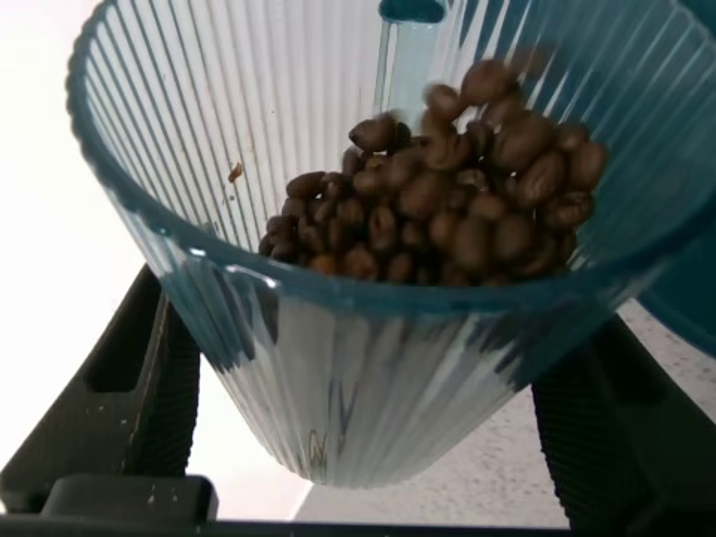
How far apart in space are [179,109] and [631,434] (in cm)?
10.3

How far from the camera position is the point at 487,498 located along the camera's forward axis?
321mm

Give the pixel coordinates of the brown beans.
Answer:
(454, 194)

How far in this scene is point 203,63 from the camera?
0.103 metres

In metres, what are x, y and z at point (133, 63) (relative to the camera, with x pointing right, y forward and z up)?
(-0.040, 0.083, 0.037)

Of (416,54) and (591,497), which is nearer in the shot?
(591,497)

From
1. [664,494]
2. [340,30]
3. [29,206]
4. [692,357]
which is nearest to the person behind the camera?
[664,494]

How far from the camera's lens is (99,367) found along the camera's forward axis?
78 millimetres

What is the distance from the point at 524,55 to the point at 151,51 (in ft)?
0.266

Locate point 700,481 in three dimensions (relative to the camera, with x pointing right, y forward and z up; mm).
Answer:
(48, 73, -30)

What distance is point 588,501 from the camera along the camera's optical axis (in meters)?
0.088

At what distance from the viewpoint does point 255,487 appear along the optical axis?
0.600 meters

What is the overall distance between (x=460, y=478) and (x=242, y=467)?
299 mm

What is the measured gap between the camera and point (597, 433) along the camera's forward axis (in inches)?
3.39

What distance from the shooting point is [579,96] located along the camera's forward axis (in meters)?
0.106

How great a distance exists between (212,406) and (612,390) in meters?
0.408

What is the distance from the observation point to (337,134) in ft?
0.461

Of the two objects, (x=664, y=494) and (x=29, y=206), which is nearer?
(x=664, y=494)

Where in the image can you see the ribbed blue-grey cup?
(400, 284)
